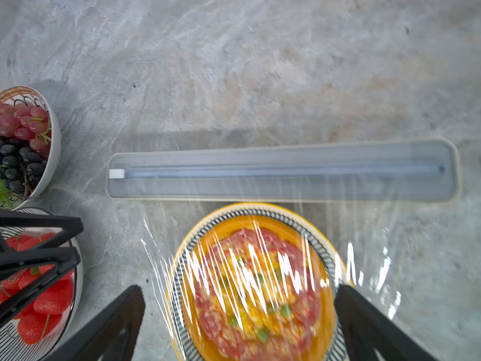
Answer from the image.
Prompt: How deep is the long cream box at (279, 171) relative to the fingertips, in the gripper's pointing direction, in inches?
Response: Close to 4.9 inches.

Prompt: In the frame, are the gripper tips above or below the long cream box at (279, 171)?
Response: In the frame, the gripper tips are below the long cream box at (279, 171).

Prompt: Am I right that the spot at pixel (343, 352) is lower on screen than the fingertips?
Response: Yes.

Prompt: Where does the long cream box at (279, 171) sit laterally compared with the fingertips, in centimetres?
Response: Should be 3.4 centimetres right.

